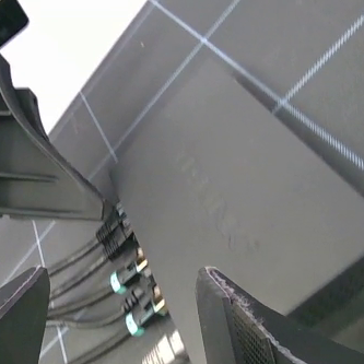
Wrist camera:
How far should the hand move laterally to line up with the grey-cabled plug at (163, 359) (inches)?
Right 0.8 inches
